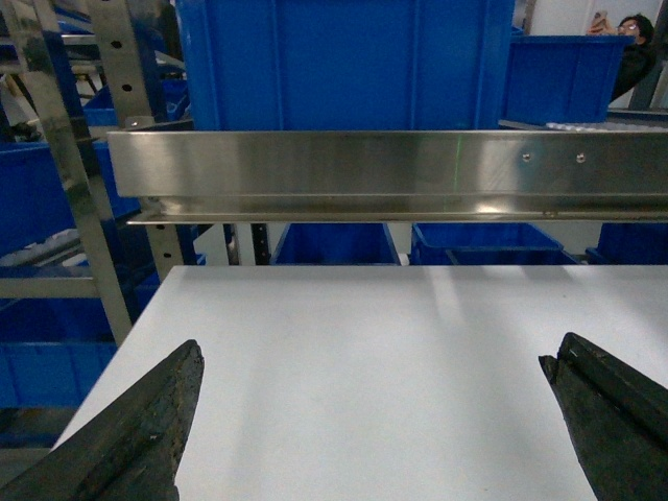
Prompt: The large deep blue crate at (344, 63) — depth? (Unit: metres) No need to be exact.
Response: 0.42 m

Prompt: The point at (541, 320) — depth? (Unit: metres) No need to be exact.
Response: 0.46 m

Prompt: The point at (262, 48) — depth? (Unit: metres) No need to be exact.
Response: 0.41 m

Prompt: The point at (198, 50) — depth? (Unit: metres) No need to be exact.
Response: 0.41 m

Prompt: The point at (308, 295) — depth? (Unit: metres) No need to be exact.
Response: 0.50 m

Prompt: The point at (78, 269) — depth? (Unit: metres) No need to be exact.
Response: 0.67 m

